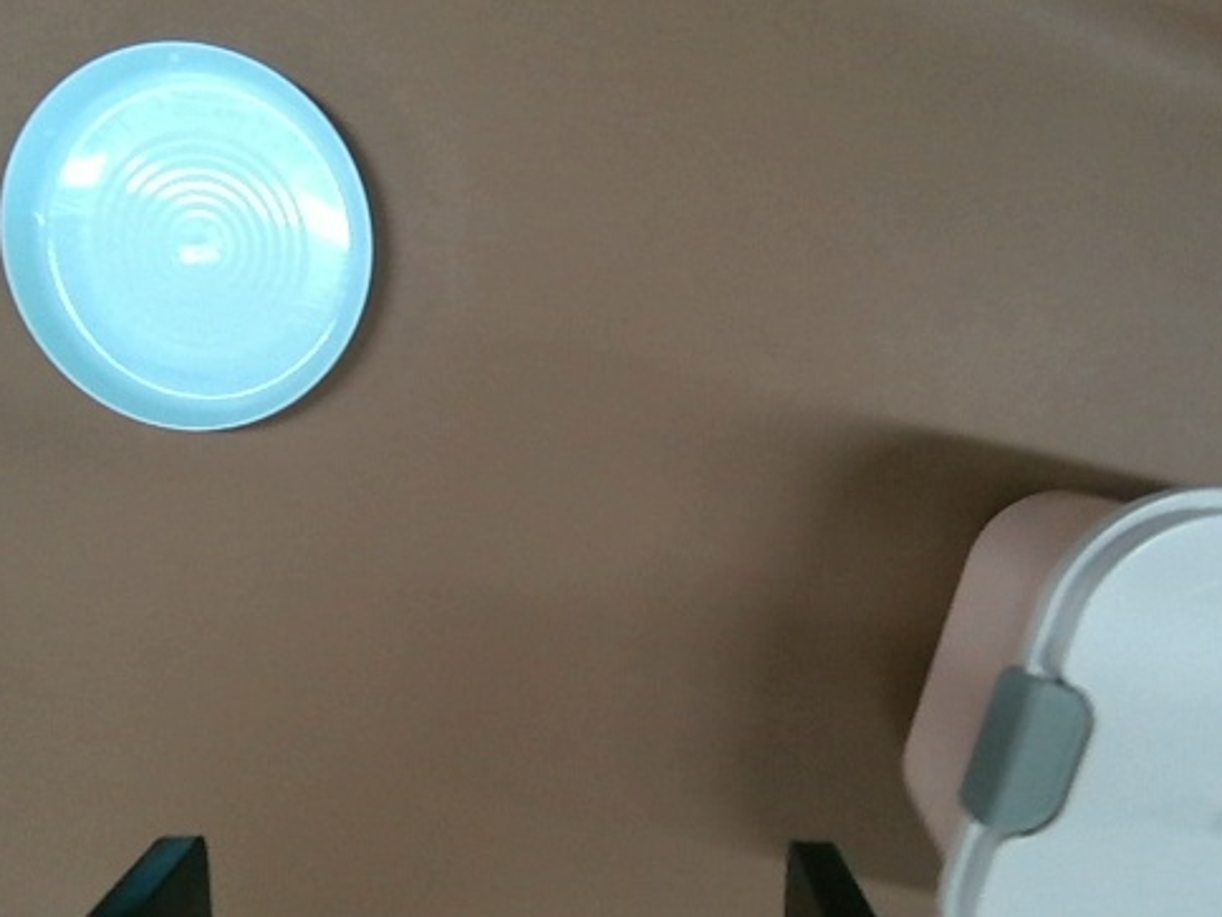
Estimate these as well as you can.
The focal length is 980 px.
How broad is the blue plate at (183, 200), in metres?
0.184 m.

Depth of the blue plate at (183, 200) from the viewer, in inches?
19.3 in.

